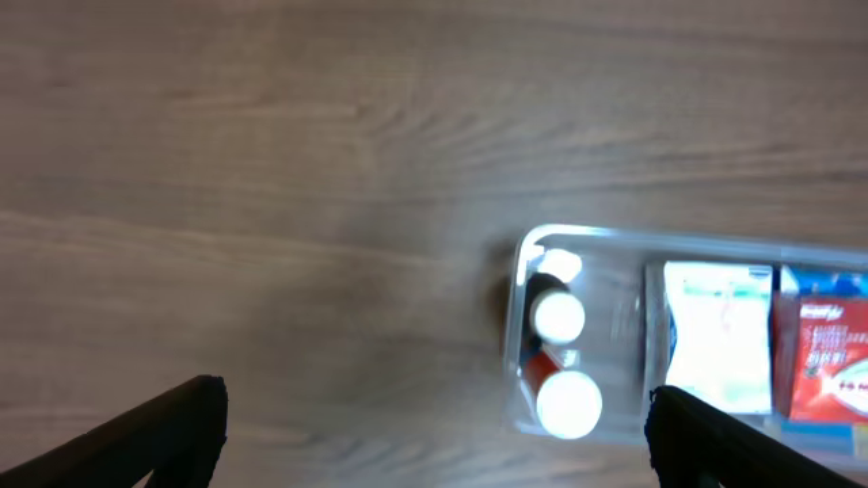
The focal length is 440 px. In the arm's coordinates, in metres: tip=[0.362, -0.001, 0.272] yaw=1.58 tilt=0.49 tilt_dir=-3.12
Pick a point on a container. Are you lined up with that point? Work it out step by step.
Container: at (592, 262)
Spot straight below the gripper: (437, 298)
Gap right in the image ≈ 0.130 m
Gap up in the image ≈ 0.032 m
Image right, in the arm's axes = (cos(yaw), sin(yaw)) = (cos(1.58), sin(1.58)) = (-0.009, 1.000)
Image up, in the arm's axes = (-sin(yaw), cos(yaw)) = (-1.000, -0.009)
Move = gap right × image right + gap up × image up = 0.130 × (-0.009, 1.000) + 0.032 × (-1.000, -0.009) = (-0.033, 0.130) m
New position = tip + move = (0.362, -0.001) + (-0.033, 0.130) = (0.329, 0.129) m
Distance to move = √((-0.033)² + 0.130²) = 0.134 m
Lined up (within 0.02 m)? 0.134 ≥ 0.02, so no
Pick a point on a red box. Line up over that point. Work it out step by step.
Red box: at (830, 373)
Spot straight below the gripper: (437, 298)
Gap right in the image ≈ 0.271 m
Gap up in the image ≈ -0.043 m
Image right, in the arm's axes = (cos(yaw), sin(yaw)) = (cos(1.58), sin(1.58)) = (-0.009, 1.000)
Image up, in the arm's axes = (-sin(yaw), cos(yaw)) = (-1.000, -0.009)
Move = gap right × image right + gap up × image up = 0.271 × (-0.009, 1.000) + (-0.043) × (-1.000, -0.009) = (0.041, 0.271) m
New position = tip + move = (0.362, -0.001) + (0.041, 0.271) = (0.403, 0.270) m
Distance to move = √(0.041² + 0.271²) = 0.274 m
Lined up to begin with (within 0.02 m)? 0.274 ≥ 0.02, so no
